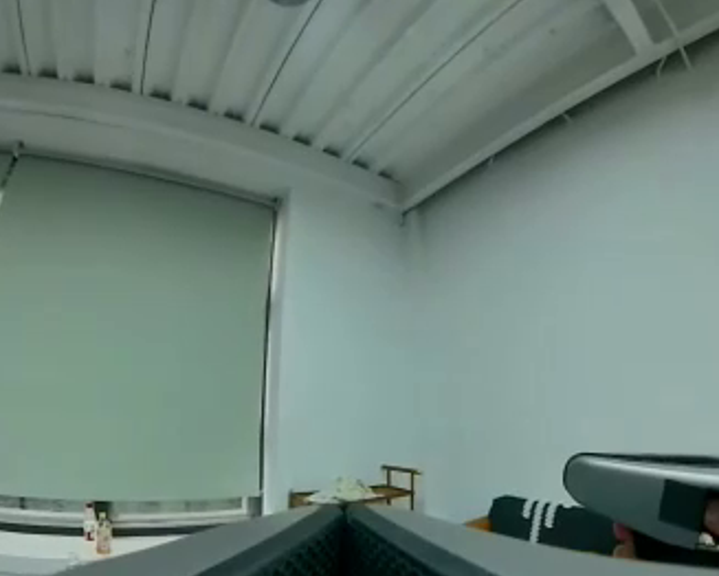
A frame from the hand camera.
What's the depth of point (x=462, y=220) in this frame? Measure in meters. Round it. 2.57 meters
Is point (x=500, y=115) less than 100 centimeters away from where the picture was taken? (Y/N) N
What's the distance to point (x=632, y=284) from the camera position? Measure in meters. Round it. 1.51 meters
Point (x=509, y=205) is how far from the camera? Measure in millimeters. 2255 millimeters
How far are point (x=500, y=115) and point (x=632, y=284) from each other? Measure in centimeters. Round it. 147 centimeters
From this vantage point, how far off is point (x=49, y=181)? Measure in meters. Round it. 1.70 meters
